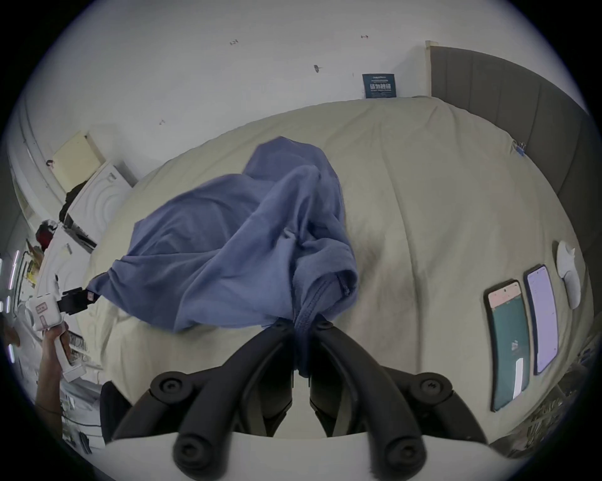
**Question:** what is distance between pixel 364,283 and pixel 397,176
Use mm.
**Answer:** It comes to 194 mm.

**Question:** Pixel 435,245 and pixel 183,155: which is further from the camera?
**Answer:** Pixel 183,155.

**Question:** How far into the scene is pixel 216,341, counting from the camera? Use mm.
**Answer:** About 190 mm.

**Question:** how much further back is pixel 183,120 compared to pixel 364,283
Use mm.
**Answer:** 577 mm.

**Question:** Need depth of pixel 245,359 from the camera. Use mm.
**Answer:** Looks like 61 mm.

**Question:** how far away is pixel 397,176 from the camera in this shot
Use mm.
**Answer:** I'd estimate 257 mm.

**Question:** Can you measure pixel 216,341 to pixel 245,359? Use mm.
**Answer:** It comes to 176 mm.

